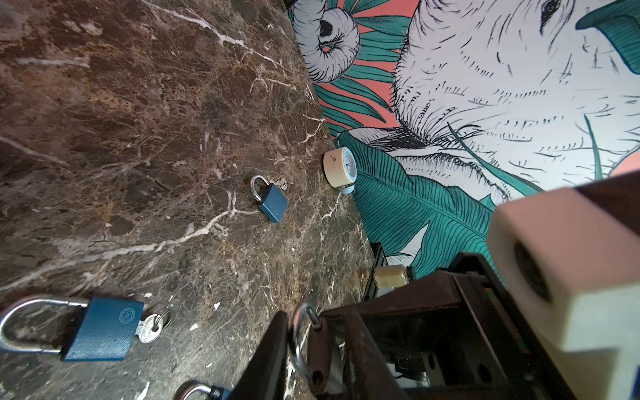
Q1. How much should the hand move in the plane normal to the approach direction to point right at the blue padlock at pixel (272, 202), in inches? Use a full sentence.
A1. In the gripper frame, pointing the fingers straight at the blue padlock at pixel (272, 202) calls for a shift of 2.3 inches to the left and 2.9 inches down.

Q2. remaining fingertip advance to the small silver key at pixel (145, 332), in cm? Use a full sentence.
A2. The gripper's remaining advance to be level with the small silver key at pixel (145, 332) is 5.7 centimeters.

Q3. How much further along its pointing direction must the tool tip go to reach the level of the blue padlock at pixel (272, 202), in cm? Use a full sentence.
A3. The forward distance from the fingertips along the tool axis to the blue padlock at pixel (272, 202) is 23.1 centimeters.

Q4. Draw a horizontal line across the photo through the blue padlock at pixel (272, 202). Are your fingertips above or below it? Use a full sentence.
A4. In the photo, the fingertips are below the blue padlock at pixel (272, 202).

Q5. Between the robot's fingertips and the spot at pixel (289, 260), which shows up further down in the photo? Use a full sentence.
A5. The robot's fingertips are further down in the photo.

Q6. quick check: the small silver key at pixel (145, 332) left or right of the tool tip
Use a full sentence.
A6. For alignment with the small silver key at pixel (145, 332), the direction of travel is left.

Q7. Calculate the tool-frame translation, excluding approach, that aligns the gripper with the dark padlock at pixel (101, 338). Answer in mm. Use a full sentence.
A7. In the gripper's frame, pointing the fingers straight at the dark padlock at pixel (101, 338) calls for a shift of 148 millimeters to the left and 69 millimeters down.

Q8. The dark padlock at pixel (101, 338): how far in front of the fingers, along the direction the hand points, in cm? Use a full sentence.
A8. The approach depth from the fingertips to the dark padlock at pixel (101, 338) is about 3.9 centimeters.

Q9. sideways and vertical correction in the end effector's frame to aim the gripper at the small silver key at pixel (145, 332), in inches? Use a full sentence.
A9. The sideways and vertical offset from the gripper's axis to the small silver key at pixel (145, 332) is 5.4 inches to the left and 3.6 inches down.

